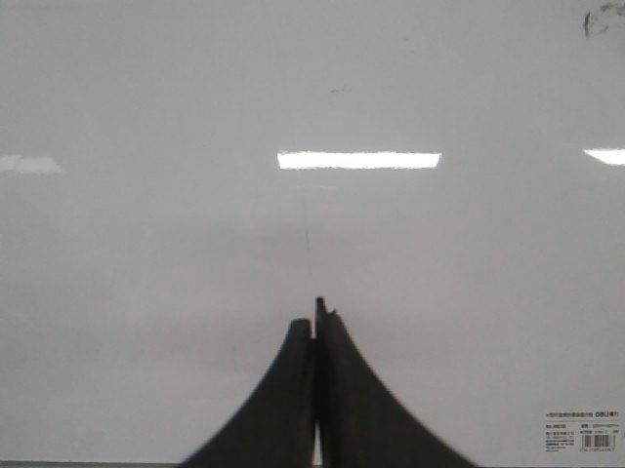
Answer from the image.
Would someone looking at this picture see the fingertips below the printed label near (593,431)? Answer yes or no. No.
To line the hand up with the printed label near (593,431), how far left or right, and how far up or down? Go 7.2 inches to the right and 6.7 inches down.
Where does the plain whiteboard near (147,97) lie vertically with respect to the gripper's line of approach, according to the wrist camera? Shift 1.4 inches up to line up.
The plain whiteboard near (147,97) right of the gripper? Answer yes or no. no
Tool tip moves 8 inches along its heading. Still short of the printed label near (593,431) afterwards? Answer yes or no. no
